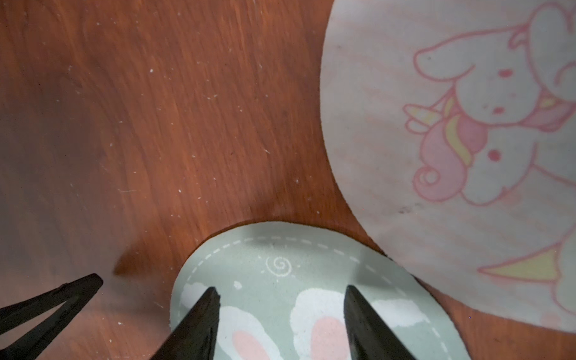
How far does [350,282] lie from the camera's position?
0.357 feet

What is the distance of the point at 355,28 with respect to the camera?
8.3 cm

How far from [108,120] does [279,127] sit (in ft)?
0.360

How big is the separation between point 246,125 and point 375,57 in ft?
0.203

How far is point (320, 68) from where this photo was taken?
0.296 feet

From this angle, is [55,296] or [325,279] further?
[55,296]

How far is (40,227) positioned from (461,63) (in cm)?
29.8

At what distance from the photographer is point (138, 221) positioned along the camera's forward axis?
141 mm

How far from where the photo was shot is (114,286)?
0.166m

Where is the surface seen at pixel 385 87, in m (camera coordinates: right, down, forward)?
(0.038, -0.034, 0.085)

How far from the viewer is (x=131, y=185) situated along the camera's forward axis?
136 millimetres

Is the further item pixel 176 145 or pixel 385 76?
pixel 176 145

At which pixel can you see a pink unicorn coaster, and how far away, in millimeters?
[482,122], 79 millimeters

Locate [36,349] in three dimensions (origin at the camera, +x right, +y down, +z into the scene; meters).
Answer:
(-0.166, 0.105, 0.138)

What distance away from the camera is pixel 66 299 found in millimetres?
145

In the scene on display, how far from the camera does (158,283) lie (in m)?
0.151

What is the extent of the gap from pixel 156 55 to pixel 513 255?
183mm

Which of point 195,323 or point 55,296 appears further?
point 55,296

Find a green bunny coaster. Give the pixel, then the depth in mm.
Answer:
(278,264), 118 mm
